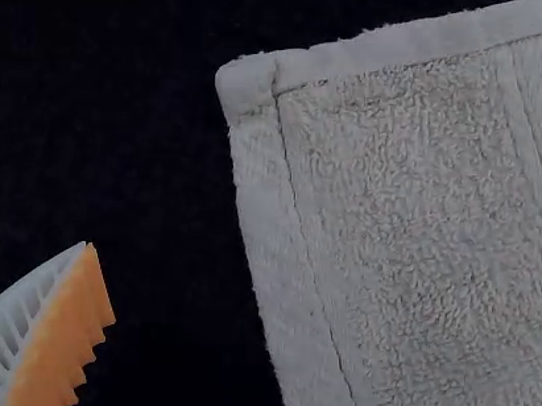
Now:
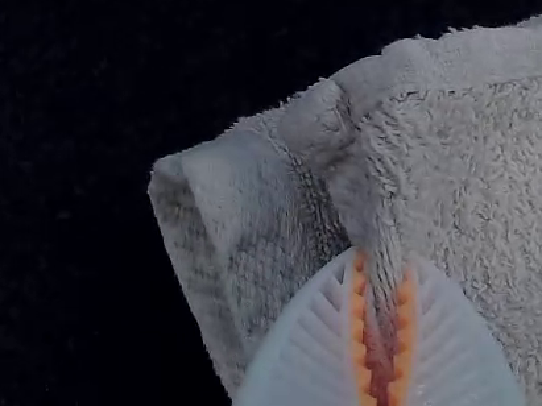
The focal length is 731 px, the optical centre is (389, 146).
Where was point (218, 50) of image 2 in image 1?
out of view
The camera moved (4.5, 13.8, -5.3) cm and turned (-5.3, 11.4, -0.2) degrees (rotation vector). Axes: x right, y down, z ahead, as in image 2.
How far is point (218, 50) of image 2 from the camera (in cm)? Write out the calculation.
Match in image 1: out of view, so can't triangulate
Depth ≈ 17.4 cm
